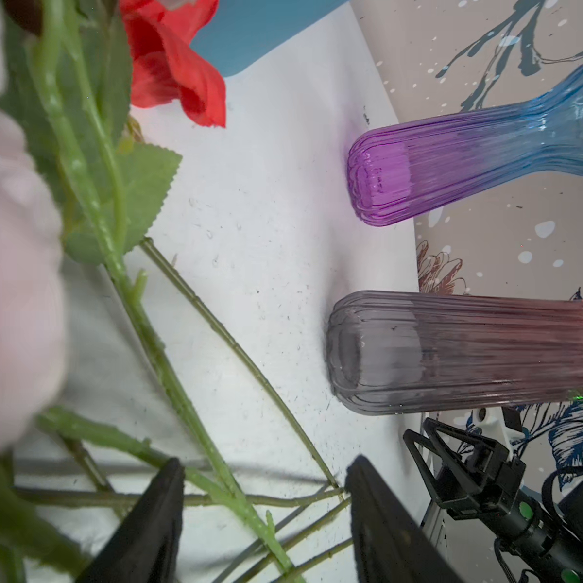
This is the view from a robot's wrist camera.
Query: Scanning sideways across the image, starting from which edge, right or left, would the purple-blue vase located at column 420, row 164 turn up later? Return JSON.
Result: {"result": "left"}
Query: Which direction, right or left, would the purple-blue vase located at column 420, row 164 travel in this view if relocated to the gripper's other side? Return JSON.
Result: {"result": "left"}
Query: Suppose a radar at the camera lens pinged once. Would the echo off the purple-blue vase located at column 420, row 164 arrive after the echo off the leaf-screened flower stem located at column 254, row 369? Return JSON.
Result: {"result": "yes"}
